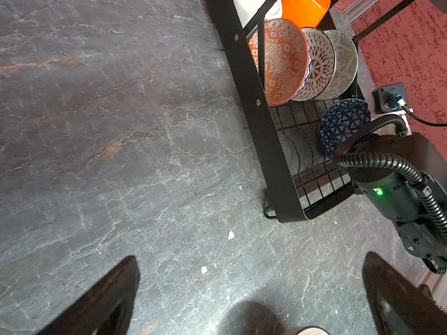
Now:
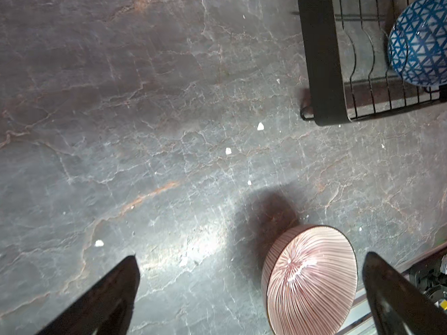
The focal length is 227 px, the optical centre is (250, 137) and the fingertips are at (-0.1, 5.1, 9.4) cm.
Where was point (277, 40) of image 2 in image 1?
[234, 153]
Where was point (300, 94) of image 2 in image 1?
[260, 194]
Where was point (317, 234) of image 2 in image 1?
out of view
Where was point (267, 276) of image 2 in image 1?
out of view
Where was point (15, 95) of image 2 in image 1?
out of view
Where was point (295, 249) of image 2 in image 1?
out of view
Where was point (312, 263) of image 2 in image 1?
out of view
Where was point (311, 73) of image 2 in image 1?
[266, 175]
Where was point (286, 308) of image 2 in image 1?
out of view
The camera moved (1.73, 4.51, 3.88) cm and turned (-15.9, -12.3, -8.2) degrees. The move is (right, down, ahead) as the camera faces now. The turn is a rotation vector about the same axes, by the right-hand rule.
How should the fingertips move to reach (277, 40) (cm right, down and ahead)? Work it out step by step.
Same point in image 1: (234, 153)
Lens distortion: small, but non-square pixels can throw off triangulation
Depth by eye: about 28.3 cm
Right of the camera: about 3.3 cm
Down from the camera: about -11.3 cm
Offset = (right, down, depth) - fingertips = (3.3, -11.3, 28.3) - (-0.1, 5.1, 9.4) = (3.4, -16.4, 18.9) cm
Between the fingers? no
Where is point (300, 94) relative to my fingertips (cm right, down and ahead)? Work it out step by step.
Same point in image 1: (260, 194)
Lens distortion: small, but non-square pixels can throw off triangulation
Depth by eye: about 29.6 cm
Right of the camera: about 6.4 cm
Down from the camera: about -5.2 cm
Offset = (right, down, depth) - fingertips = (6.4, -5.2, 29.6) - (-0.1, 5.1, 9.4) = (6.5, -10.3, 20.2) cm
Between the fingers? no
